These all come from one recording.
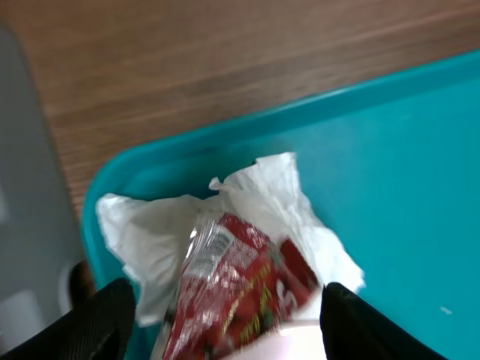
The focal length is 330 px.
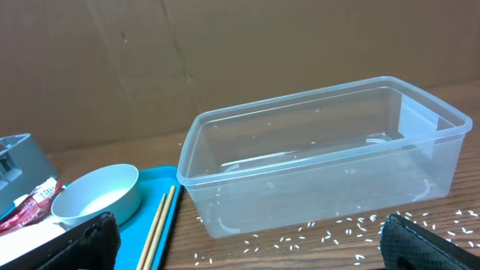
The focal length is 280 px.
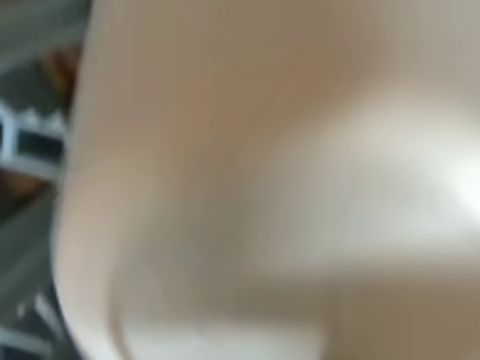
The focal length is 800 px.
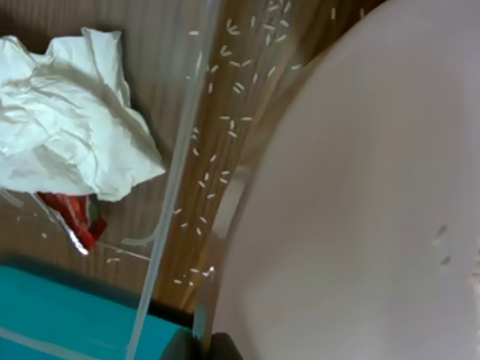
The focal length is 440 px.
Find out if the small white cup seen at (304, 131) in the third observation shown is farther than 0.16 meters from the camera No.
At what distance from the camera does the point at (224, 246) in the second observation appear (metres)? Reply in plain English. 0.329 meters or so.
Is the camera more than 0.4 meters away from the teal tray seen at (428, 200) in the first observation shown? No.
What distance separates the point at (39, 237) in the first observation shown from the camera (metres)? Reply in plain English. The camera is 0.177 meters from the point at (39, 237) in the first observation shown.
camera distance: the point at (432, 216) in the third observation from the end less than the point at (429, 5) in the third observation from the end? Yes.
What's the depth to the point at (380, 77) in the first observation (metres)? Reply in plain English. It's 0.182 meters away.
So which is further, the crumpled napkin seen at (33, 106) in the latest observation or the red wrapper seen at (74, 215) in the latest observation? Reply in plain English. The red wrapper is more distant.
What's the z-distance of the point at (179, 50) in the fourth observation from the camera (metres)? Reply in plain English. 0.262 meters.
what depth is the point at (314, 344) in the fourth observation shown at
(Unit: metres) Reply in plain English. It's 0.123 meters away.
